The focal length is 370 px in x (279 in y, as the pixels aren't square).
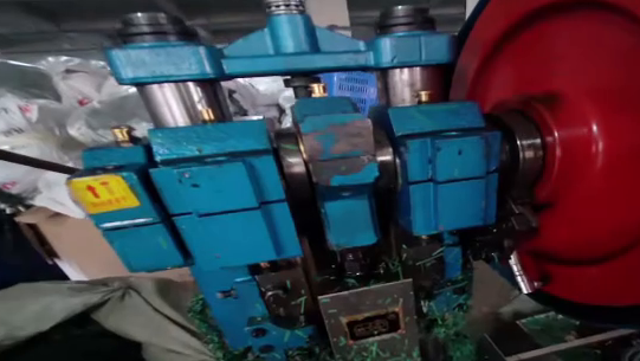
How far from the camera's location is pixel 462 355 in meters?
0.465

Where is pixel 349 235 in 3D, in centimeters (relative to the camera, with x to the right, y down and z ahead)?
(2.1, 4.9, 24.5)

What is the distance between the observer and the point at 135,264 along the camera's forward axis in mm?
208

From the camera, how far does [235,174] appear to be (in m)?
0.194

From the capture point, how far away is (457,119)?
0.225m

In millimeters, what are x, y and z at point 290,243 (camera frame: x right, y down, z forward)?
(-17, 50, 221)

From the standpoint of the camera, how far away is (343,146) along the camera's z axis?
20.6 cm

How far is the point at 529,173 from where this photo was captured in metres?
0.225

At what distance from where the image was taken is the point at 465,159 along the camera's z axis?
204 millimetres

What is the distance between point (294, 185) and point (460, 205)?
101mm

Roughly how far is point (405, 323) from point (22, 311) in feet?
2.805

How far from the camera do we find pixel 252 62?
307 millimetres

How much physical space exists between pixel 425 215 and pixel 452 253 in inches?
4.19

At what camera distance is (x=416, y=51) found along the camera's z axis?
0.969ft

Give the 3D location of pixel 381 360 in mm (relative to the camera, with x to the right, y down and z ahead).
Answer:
(49, 196, 276)
